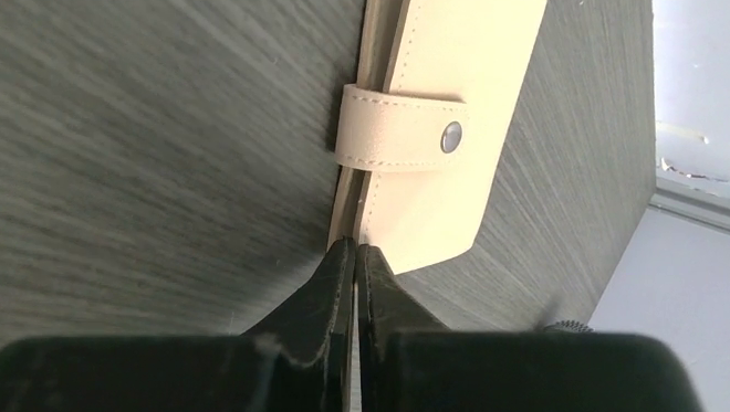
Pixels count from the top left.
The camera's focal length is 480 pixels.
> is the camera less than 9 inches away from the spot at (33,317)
Yes.
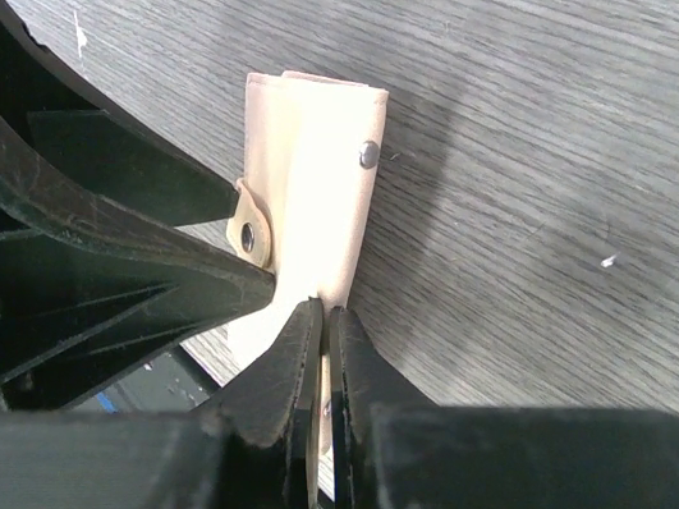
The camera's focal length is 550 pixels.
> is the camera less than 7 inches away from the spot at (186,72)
No.
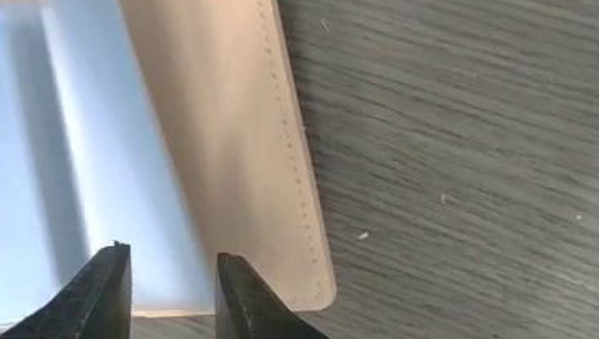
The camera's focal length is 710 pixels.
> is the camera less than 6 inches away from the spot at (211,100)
No.
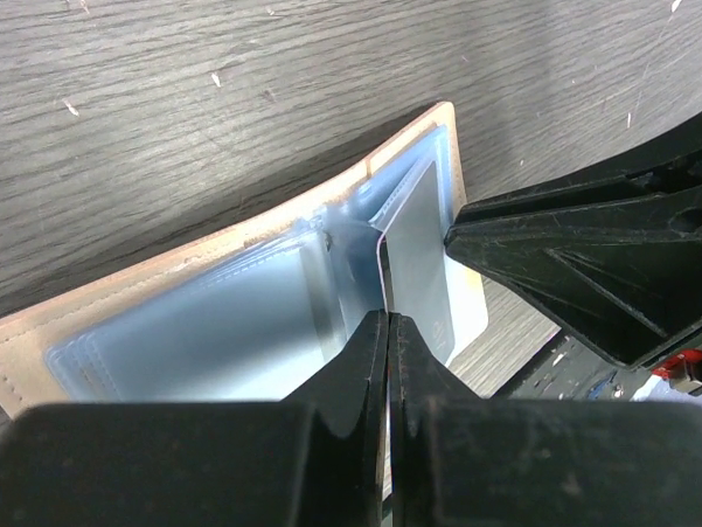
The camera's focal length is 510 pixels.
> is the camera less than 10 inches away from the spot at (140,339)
Yes.
